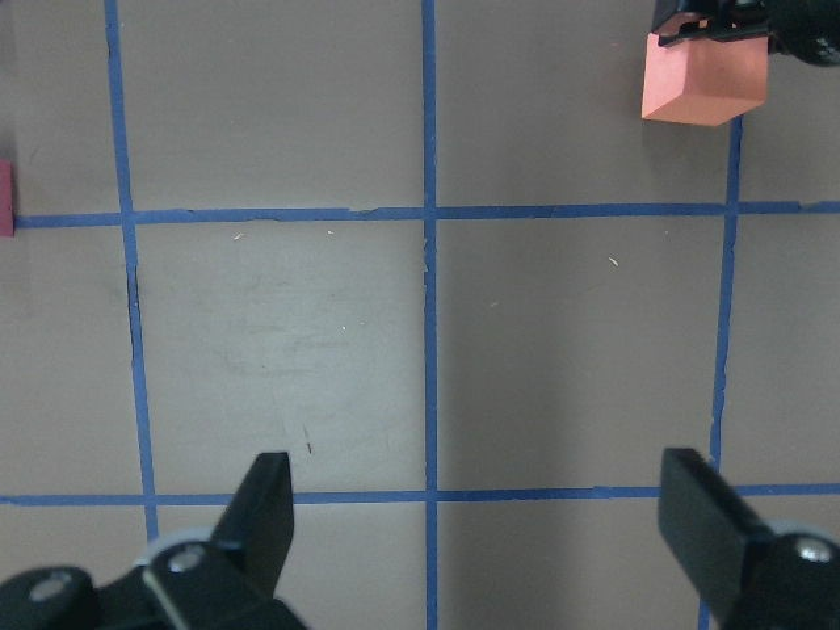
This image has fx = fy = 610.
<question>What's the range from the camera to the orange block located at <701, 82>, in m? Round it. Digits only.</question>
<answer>0.41</answer>
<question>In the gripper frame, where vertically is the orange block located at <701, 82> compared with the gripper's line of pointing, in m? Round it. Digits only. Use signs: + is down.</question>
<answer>-0.14</answer>
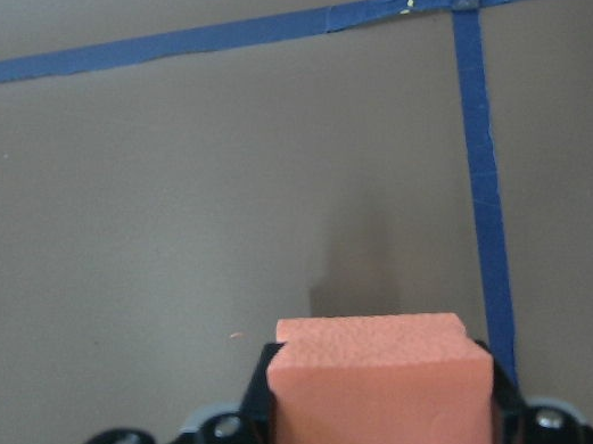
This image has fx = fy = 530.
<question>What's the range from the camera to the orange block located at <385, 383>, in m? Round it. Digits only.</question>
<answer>0.12</answer>
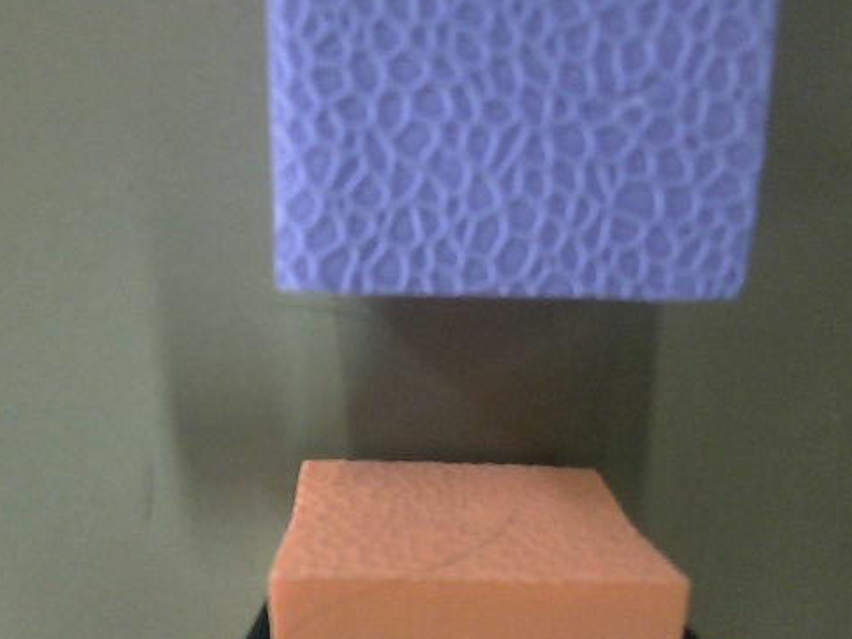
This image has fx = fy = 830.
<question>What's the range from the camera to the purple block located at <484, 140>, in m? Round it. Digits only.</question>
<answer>0.10</answer>
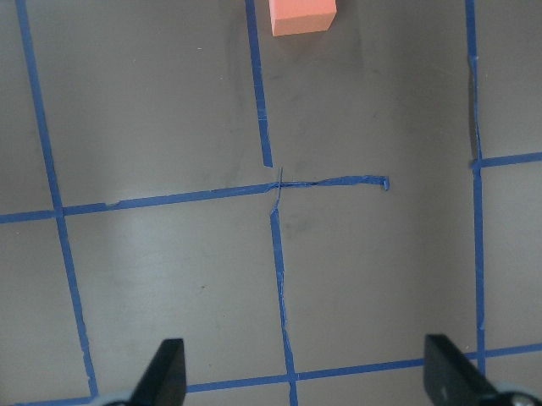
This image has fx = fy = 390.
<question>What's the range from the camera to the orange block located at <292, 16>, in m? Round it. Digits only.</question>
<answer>0.37</answer>
